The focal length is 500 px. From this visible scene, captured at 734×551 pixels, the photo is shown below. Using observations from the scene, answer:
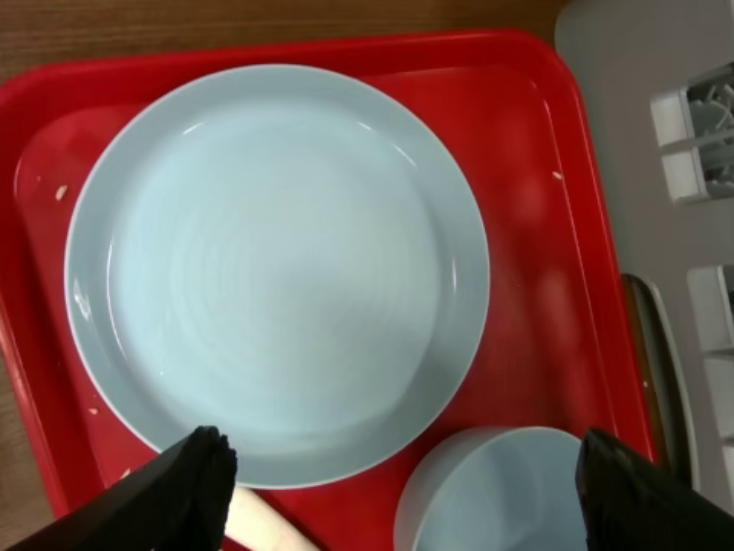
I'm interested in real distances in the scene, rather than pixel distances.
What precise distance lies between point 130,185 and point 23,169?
39 millimetres

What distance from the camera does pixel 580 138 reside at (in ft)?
0.919

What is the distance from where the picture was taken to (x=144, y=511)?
0.229ft

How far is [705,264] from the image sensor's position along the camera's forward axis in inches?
9.62

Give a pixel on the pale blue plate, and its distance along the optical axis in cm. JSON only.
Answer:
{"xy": [276, 268], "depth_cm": 23.5}

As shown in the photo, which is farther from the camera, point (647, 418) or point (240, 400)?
point (647, 418)

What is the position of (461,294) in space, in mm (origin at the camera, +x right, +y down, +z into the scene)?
(49, 10, 254)

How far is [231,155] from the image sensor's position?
22.9 centimetres

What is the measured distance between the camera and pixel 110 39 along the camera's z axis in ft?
0.721

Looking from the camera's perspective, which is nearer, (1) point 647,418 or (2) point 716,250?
(2) point 716,250

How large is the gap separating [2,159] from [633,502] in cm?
23.4

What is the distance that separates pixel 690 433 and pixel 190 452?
0.300 metres

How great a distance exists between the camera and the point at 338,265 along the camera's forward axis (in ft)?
0.801

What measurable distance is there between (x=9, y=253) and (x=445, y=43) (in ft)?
0.707

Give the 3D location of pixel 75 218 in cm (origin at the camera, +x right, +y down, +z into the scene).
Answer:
(-10.9, -2.2, 19.5)

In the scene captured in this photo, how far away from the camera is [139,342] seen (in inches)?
8.50

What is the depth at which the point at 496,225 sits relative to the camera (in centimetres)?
27.5

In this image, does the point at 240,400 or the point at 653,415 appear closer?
the point at 240,400
